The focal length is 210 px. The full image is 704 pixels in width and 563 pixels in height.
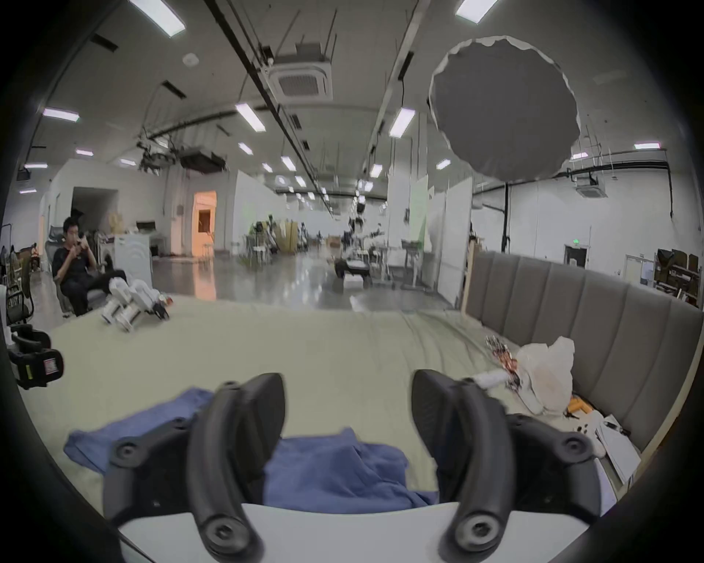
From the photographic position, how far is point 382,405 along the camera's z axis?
0.401 m

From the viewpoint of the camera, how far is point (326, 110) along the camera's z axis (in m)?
4.830

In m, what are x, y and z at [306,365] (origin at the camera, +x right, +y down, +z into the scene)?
(-0.124, 0.227, 0.528)

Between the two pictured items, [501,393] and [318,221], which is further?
[318,221]

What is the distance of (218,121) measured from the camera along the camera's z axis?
13.999 ft

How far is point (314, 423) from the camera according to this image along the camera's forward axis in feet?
1.105

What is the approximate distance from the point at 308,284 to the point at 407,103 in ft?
17.784

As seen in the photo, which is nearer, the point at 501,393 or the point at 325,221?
the point at 501,393

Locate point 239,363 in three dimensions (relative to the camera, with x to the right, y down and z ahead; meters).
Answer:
(-0.306, 0.220, 0.485)

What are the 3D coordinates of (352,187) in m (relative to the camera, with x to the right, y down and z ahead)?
(-0.005, -3.506, 7.237)

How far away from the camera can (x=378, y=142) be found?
18.614ft

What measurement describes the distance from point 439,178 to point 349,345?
7.272 meters

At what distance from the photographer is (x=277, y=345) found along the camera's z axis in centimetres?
60.7

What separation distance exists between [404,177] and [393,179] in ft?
1.051

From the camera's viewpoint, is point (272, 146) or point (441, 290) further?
point (272, 146)

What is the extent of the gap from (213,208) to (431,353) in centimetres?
751.9

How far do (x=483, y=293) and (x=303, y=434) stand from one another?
93.0 centimetres

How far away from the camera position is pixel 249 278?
3.653 m

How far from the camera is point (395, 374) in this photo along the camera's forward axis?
51.4cm

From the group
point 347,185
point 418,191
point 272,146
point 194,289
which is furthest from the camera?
point 347,185

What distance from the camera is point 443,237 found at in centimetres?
315.2

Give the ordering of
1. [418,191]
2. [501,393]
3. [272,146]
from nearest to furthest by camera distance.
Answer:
[501,393], [418,191], [272,146]

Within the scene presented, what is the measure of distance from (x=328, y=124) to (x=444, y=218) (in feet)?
17.067
